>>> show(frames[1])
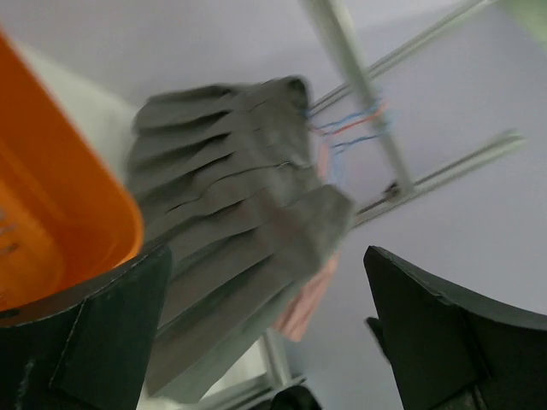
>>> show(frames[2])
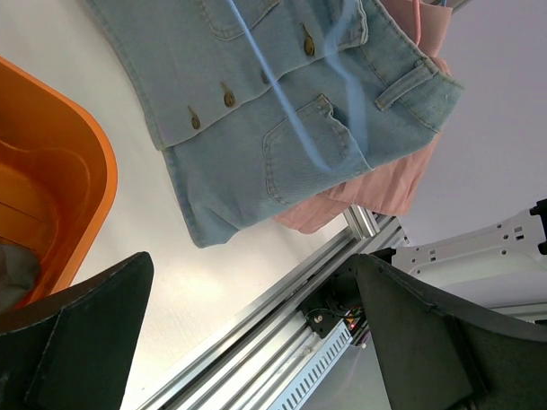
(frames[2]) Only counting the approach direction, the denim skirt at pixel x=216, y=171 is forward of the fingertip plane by 26.7 centimetres.
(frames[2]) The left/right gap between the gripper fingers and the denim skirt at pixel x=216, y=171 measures 5.9 centimetres left.
